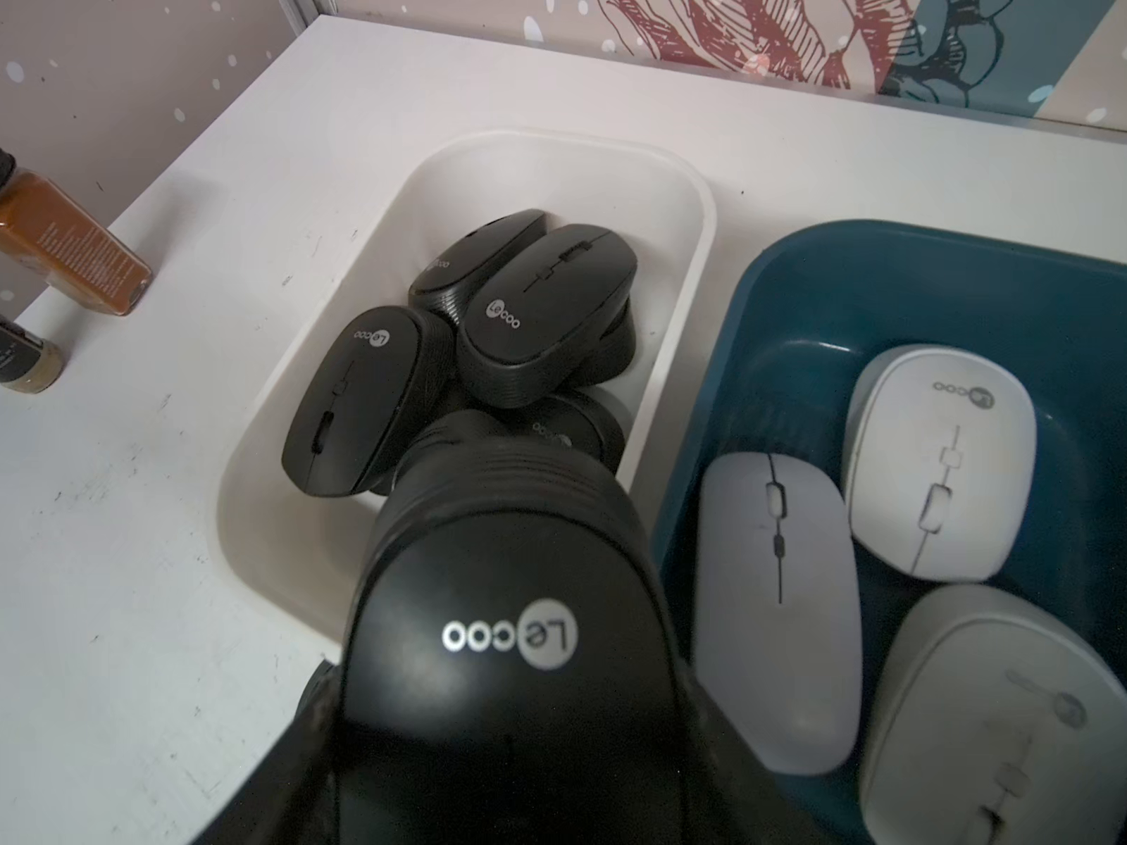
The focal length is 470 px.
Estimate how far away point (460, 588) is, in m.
0.075
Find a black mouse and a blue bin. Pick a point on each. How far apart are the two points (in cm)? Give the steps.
Black mouse: pixel (368, 403), depth ≈ 20.3 cm
Blue bin: pixel (856, 289), depth ≈ 20.5 cm
Difference across the image ≈ 21.5 cm
Depth difference = 20.5 - 20.3 = 0.2 cm
Total distance = √(difference across the image² + depth difference²) = √(21.5² + 0.2²) = 21.5 cm
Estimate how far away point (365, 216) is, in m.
0.348
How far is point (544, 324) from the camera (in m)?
0.204
